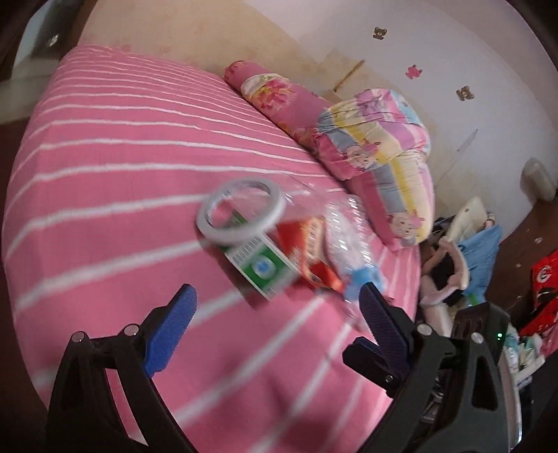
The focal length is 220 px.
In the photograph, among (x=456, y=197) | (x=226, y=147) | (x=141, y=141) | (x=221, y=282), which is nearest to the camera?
(x=221, y=282)

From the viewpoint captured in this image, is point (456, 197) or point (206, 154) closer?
point (206, 154)

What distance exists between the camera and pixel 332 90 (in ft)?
5.866

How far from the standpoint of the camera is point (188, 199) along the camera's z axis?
258 mm

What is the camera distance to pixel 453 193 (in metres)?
1.373

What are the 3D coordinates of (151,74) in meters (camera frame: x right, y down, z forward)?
(-0.413, -0.504, 0.477)

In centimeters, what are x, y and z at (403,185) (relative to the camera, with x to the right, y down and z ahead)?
(42.2, -13.9, 61.8)

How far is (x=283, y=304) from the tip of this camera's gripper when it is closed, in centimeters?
13.1

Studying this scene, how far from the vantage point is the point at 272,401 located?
0.497 feet

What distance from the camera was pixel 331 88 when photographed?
178.4 cm

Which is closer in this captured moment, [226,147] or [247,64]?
[226,147]

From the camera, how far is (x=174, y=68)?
0.645 metres

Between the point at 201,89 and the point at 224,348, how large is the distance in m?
0.792

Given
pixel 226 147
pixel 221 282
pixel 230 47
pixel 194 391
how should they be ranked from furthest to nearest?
pixel 230 47 > pixel 226 147 > pixel 221 282 > pixel 194 391

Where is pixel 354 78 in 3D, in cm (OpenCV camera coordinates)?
(75.3, -145.7, 163.7)

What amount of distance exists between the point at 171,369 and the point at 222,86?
3.520 feet

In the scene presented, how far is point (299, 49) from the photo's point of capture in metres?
1.477

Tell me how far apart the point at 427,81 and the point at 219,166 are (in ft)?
6.934

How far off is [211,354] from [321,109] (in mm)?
881

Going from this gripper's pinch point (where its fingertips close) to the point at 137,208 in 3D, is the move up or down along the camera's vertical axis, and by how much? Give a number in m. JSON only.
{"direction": "up", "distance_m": 0.055}

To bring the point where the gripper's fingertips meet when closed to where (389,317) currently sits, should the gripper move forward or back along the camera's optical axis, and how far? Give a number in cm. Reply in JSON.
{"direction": "back", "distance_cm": 5.0}

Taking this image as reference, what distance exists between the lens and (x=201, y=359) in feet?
0.480

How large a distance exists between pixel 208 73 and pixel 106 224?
44.39 inches

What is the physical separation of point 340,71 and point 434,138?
1.136m

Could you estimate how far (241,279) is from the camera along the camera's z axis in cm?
23.2

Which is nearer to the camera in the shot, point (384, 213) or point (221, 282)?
point (221, 282)

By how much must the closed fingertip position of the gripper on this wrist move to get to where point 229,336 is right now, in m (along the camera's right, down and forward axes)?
(-0.044, 0.067, 0.047)
